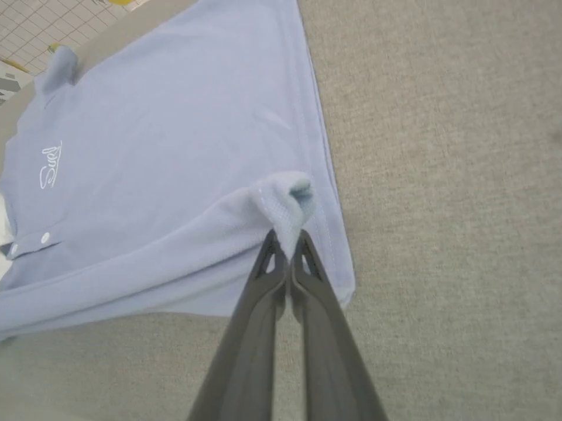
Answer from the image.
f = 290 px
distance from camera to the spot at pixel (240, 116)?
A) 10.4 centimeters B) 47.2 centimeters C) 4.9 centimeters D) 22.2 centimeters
D)
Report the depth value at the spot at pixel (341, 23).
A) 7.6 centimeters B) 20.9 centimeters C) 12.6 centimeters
B)
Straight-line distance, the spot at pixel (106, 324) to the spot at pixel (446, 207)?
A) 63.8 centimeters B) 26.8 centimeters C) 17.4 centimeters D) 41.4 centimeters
B)
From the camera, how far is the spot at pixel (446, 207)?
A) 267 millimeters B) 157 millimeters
B)
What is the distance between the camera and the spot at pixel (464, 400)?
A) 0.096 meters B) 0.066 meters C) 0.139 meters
C)
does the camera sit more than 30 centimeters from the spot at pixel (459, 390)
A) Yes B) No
B)
